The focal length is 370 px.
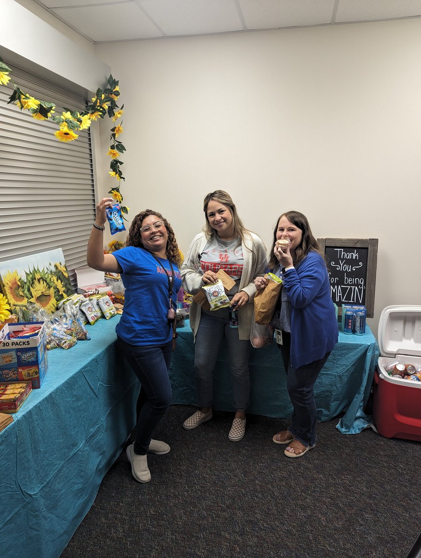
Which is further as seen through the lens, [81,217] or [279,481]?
[81,217]

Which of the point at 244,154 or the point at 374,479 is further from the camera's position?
the point at 244,154

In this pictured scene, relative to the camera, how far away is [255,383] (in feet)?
8.55

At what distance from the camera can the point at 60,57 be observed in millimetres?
2281

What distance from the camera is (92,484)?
1.89 metres

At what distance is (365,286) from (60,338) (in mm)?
2147

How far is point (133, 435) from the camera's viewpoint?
8.18ft

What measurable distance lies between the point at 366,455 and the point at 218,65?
113 inches

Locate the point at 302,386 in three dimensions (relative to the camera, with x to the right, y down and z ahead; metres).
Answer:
(0.52, 0.61, 2.10)

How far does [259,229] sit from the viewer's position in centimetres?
295

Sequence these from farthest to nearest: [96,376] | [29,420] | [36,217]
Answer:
1. [36,217]
2. [96,376]
3. [29,420]

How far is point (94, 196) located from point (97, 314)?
1.09m

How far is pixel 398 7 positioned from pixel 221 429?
294 centimetres

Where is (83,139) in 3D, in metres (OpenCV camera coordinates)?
(-0.99, -1.09, 2.87)

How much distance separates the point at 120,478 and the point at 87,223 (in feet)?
6.11

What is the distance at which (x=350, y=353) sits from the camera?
245 cm

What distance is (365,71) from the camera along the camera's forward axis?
101 inches

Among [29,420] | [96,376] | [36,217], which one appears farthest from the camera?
[36,217]

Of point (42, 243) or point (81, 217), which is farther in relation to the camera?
point (81, 217)

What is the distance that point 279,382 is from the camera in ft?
8.38

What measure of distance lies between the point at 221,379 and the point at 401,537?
133cm

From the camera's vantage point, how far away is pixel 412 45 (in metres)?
2.48

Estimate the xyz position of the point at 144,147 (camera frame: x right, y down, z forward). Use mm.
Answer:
(-535, -1064, 2980)
